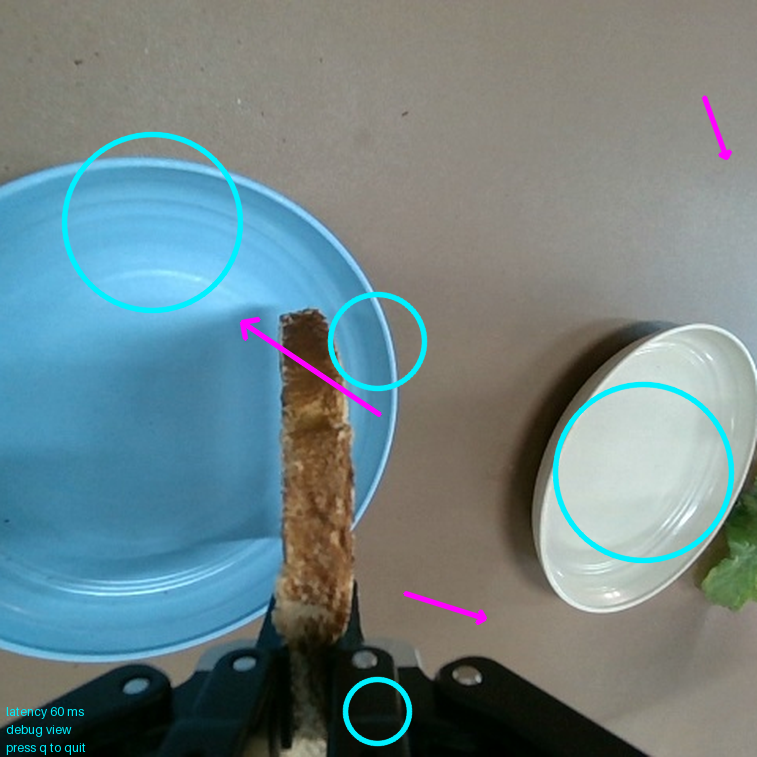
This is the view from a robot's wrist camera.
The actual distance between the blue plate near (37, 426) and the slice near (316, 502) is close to 15.6 centimeters.
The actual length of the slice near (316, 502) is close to 7.4 centimeters.
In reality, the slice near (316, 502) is 1.4 centimeters wide.
